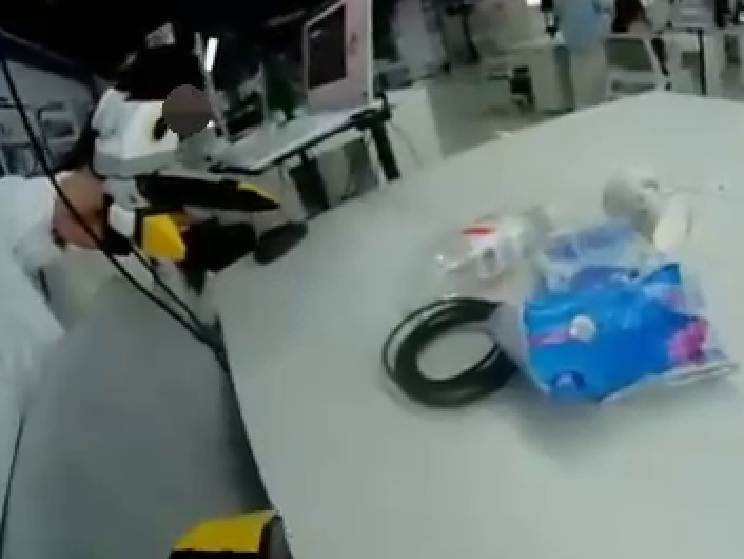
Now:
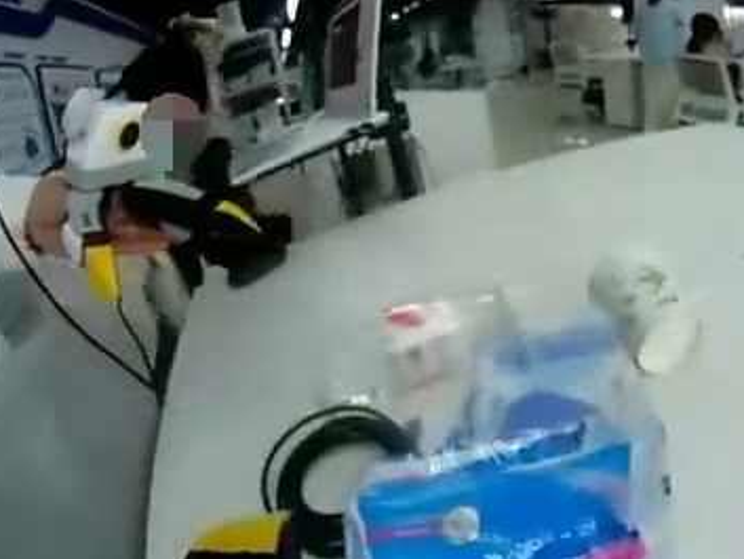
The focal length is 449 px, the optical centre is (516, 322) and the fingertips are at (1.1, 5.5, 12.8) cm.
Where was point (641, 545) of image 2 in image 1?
[703, 326]
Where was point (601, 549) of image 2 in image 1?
[678, 333]
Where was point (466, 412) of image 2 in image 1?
[542, 286]
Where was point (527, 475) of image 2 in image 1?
[616, 292]
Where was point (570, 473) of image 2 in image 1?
[643, 286]
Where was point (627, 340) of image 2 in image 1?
[643, 228]
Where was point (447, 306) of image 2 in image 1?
[508, 219]
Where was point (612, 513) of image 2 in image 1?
[677, 311]
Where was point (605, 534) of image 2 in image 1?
[677, 325]
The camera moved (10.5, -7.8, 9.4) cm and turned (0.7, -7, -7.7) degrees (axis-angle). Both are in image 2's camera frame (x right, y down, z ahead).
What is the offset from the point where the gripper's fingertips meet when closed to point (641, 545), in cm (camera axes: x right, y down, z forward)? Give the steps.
Same point in image 1: (703, 326)
Lens distortion: too large to triangulate
Depth by eye: about 18.2 cm
Right of the camera: about 5.7 cm
Down from the camera: about 10.3 cm
From the fingertips = (right, down, depth) - fingertips = (5.7, 10.3, 18.2) - (1.1, 5.5, 12.8) = (4.6, 4.8, 5.4) cm
Would the fingertips close on that exact spot? no
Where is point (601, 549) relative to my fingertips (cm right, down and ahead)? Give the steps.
Same point in image 1: (678, 333)
Lens distortion: too large to triangulate
Depth by eye: about 18.6 cm
Right of the camera: about 3.9 cm
Down from the camera: about 10.5 cm
From the fingertips = (right, down, depth) - fingertips = (3.9, 10.5, 18.6) - (1.1, 5.5, 12.8) = (2.8, 5.0, 5.8) cm
Would the fingertips close on that exact spot? no
